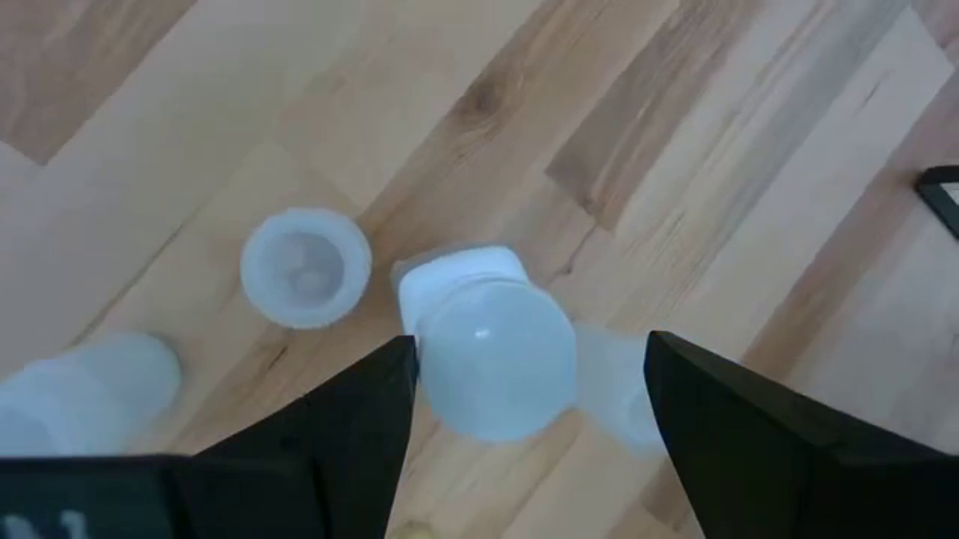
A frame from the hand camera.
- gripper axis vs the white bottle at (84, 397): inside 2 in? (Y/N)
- N
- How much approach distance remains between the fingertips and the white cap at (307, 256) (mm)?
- About 22 mm, forward only.
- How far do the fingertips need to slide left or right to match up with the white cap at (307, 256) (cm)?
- It's 5.6 cm to the left.
